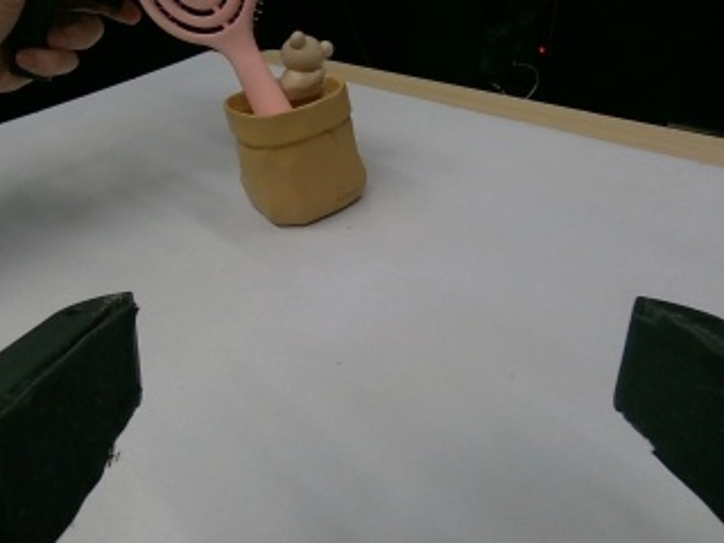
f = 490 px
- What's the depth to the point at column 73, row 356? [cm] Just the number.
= 6.7
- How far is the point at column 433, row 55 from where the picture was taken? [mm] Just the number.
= 1427
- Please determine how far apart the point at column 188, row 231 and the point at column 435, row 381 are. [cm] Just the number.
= 19.8
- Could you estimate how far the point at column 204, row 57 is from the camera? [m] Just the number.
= 0.647
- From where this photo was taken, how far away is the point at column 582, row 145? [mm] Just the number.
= 378
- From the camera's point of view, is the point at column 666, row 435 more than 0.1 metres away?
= no
